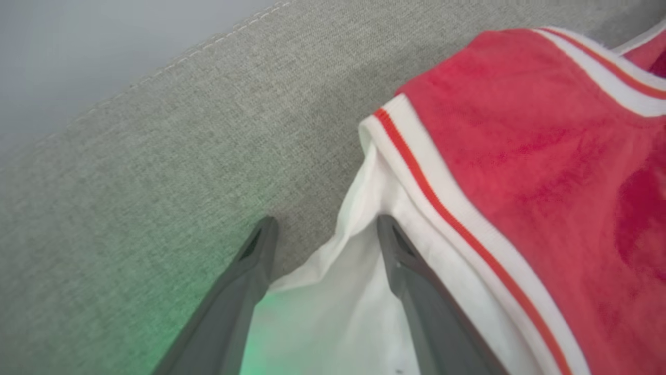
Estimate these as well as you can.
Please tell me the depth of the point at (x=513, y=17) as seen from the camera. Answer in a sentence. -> The point at (x=513, y=17) has a depth from the camera of 5.8 inches.
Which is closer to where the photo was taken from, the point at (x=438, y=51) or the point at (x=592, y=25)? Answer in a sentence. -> Of the point at (x=438, y=51) and the point at (x=592, y=25), the shallower in depth is the point at (x=438, y=51).
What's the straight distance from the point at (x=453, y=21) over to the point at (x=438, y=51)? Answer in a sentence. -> Taking depth into account, the point at (x=453, y=21) and the point at (x=438, y=51) are 1.0 inches apart.
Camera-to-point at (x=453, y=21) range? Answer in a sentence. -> From the viewpoint of this photo, the point at (x=453, y=21) is 5.6 inches away.
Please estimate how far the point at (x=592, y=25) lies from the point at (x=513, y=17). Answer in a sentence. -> The distance of the point at (x=592, y=25) from the point at (x=513, y=17) is about 2.6 inches.
